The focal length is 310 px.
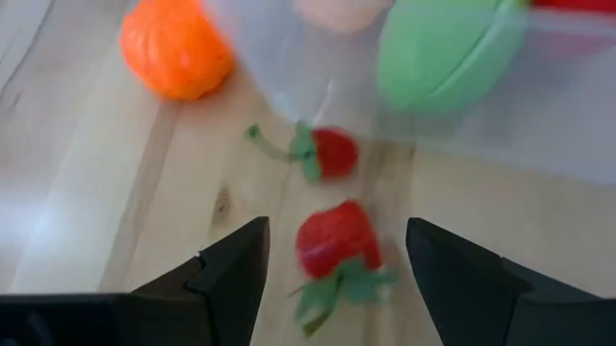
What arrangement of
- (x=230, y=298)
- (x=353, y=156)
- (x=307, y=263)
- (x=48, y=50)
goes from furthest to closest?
1. (x=48, y=50)
2. (x=353, y=156)
3. (x=307, y=263)
4. (x=230, y=298)

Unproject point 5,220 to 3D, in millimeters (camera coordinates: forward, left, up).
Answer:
(152, 150, -22)

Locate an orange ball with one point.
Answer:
[175, 48]

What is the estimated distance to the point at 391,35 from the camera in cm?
12.3

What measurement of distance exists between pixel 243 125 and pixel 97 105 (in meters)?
0.09

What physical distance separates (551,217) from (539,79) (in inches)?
2.70

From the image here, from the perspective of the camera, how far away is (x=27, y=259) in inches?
5.68

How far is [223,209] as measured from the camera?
14.3cm

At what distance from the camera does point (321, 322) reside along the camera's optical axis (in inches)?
4.84

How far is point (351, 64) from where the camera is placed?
0.16 metres

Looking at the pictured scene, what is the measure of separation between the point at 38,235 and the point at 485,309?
187mm

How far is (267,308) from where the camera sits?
0.13 metres

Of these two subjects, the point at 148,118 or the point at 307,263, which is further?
the point at 148,118

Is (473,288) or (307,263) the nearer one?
(473,288)

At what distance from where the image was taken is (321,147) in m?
0.13

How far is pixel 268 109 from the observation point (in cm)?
15.8

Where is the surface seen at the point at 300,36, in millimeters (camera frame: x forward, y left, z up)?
(172, 6, 78)

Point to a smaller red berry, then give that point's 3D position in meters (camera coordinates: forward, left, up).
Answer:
(331, 152), at (0.132, -0.009, 0.010)

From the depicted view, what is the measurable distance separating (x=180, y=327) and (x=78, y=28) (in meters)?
0.22

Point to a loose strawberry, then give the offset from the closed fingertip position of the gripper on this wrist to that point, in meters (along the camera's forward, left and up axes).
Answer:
(335,239), offset (0.000, 0.001, -0.003)
